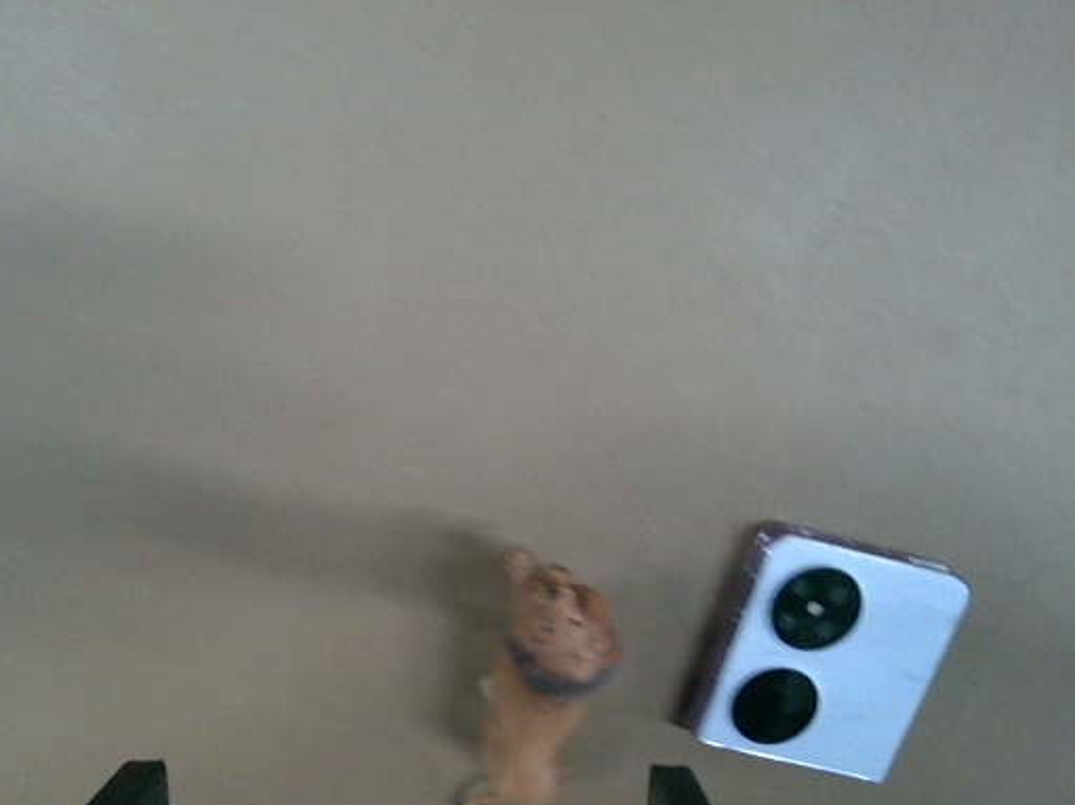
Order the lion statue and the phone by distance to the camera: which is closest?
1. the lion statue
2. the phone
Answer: 1
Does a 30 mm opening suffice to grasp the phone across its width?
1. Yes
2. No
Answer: 2
